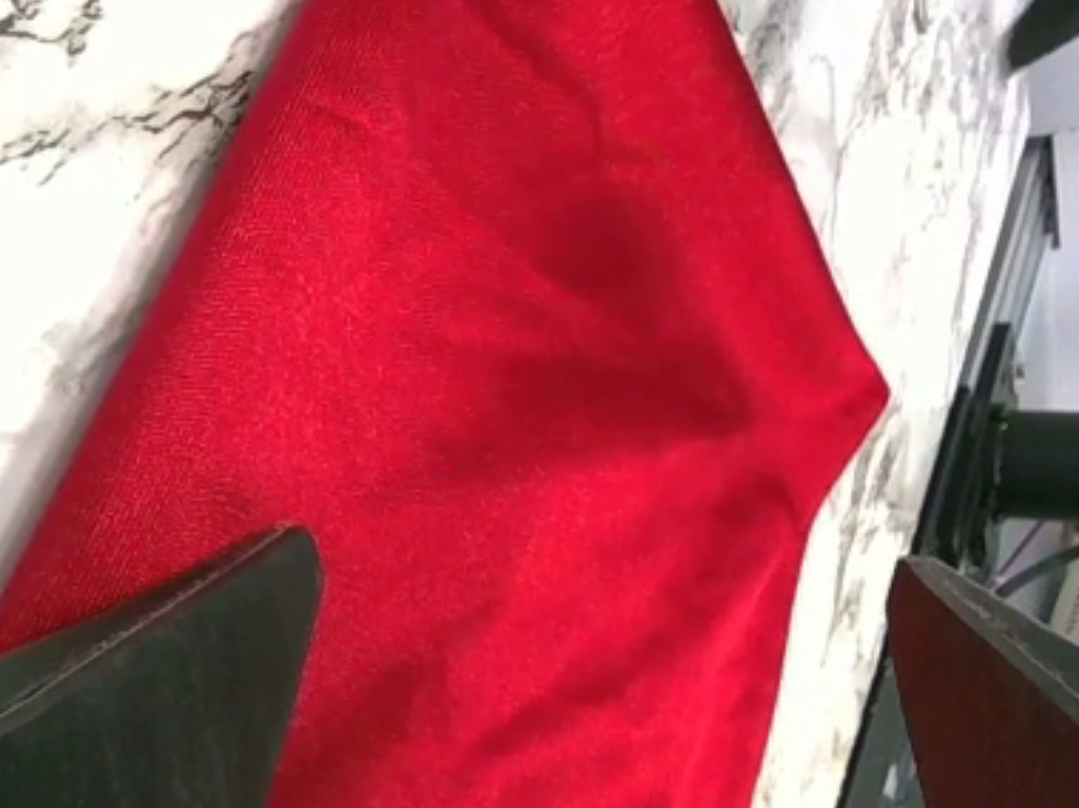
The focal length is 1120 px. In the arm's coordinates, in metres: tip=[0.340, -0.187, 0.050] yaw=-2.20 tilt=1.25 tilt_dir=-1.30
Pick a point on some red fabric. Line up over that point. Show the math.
Red fabric: at (496, 322)
Going straight down, the gripper lands at: (361, 564)
Error right in the image ≈ 0.034 m
Error up in the image ≈ 0.038 m
Image right, in the arm's axes = (cos(yaw), sin(yaw)) = (cos(-2.20), sin(-2.20)) = (-0.589, -0.808)
Image up, in the arm's axes = (-sin(yaw), cos(yaw)) = (0.808, -0.589)
Move = error right * image right + error up * image up = 0.034 * (-0.589, -0.808) + 0.038 * (0.808, -0.589) = (0.011, -0.050) m
Target = tip + move = (0.340, -0.187) + (0.011, -0.050) = (0.351, -0.237) m
Length of the move = sqrt(0.011^2 + (-0.050)^2) = 0.051 m
Lined up to begin with (within 0.02 m)? 0.051 >= 0.02, so no
